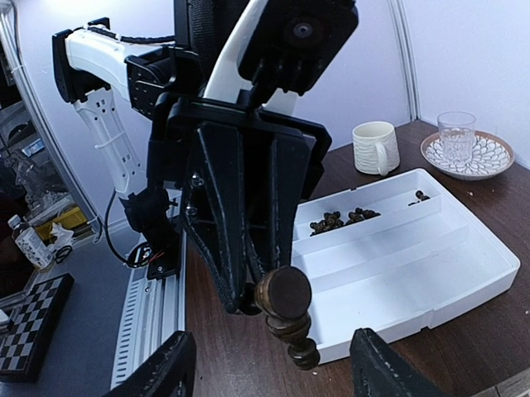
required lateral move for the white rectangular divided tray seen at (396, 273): right
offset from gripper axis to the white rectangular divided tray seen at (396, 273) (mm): right: 168; down: 144
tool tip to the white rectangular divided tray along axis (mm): 209
